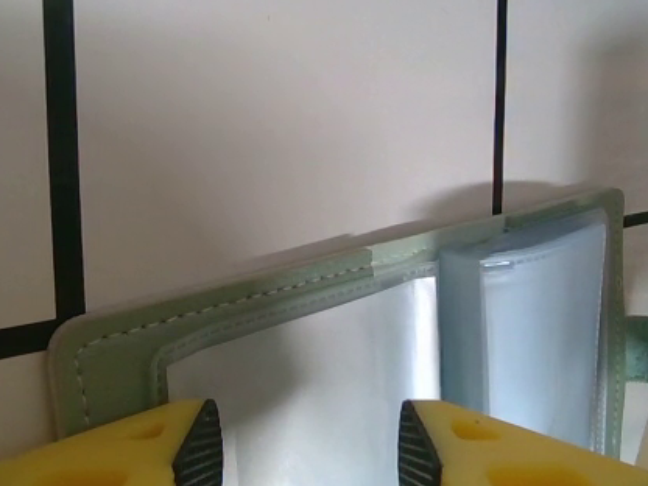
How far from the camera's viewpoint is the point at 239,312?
0.329ft

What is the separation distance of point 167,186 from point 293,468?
0.06 meters

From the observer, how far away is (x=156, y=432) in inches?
3.18

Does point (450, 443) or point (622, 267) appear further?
point (622, 267)

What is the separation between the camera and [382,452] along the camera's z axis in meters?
0.13

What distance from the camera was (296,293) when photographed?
10.8cm

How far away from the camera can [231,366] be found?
10.1cm

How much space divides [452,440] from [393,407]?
0.170ft

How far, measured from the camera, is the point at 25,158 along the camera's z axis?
76mm

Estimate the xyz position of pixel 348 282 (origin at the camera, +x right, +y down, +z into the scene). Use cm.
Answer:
(0.4, 0.7, 11.6)

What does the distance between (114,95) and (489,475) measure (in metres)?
0.07

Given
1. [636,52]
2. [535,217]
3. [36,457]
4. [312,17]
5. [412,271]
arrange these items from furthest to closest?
[636,52] > [535,217] > [412,271] > [312,17] > [36,457]

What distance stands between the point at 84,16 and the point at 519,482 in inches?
3.12

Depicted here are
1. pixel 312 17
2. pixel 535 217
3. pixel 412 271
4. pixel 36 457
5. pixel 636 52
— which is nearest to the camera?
pixel 36 457

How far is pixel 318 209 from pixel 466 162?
4.4 centimetres

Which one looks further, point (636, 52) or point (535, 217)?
point (636, 52)

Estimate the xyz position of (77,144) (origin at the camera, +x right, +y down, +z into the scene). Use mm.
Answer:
(-33, -13, 80)

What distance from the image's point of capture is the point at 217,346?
0.324 ft

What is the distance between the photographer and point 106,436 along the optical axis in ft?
0.25

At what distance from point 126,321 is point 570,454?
6.0 cm

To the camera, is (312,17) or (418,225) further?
(418,225)

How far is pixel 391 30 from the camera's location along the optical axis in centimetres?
11.6

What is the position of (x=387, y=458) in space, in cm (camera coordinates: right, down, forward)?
(1.3, 4.4, 12.9)
